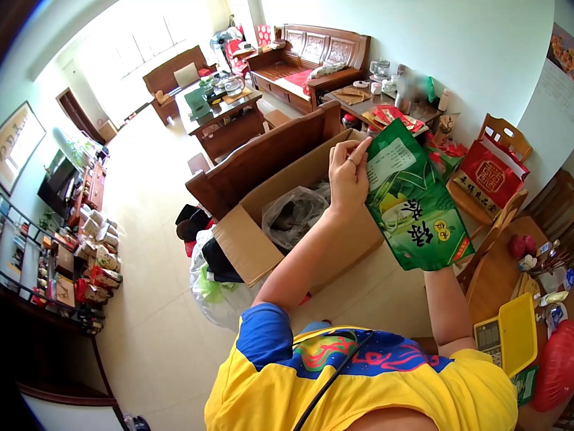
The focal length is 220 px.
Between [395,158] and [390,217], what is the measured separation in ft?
0.352

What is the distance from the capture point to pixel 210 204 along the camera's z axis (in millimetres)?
888

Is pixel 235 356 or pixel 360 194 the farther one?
pixel 360 194

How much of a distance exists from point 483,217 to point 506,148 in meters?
0.502

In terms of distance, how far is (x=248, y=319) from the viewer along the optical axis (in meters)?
0.326

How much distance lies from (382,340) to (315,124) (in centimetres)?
85.6

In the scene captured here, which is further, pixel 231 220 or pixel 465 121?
pixel 465 121

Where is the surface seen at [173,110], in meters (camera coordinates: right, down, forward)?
(-2.234, -2.000, 3.482)

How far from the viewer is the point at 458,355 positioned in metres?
0.227

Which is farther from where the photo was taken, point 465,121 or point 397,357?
point 465,121

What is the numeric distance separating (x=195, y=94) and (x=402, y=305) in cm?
253.1

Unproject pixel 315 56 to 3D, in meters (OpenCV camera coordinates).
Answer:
(0.308, -2.011, 2.241)

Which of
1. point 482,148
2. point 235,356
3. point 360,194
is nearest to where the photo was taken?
point 235,356

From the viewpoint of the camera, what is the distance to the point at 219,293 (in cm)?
98.7

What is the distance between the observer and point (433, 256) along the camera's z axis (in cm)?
32.2

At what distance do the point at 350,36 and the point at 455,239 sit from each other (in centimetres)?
243.6

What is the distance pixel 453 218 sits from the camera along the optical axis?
0.285m

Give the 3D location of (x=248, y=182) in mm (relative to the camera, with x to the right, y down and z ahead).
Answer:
(-170, -143, 950)

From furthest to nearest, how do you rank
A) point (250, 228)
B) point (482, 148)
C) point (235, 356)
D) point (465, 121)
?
point (465, 121) → point (482, 148) → point (250, 228) → point (235, 356)

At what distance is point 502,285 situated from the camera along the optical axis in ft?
1.671

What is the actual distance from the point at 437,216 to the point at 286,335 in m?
0.309

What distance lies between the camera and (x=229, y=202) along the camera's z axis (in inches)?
37.51

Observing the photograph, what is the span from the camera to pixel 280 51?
2.662 m
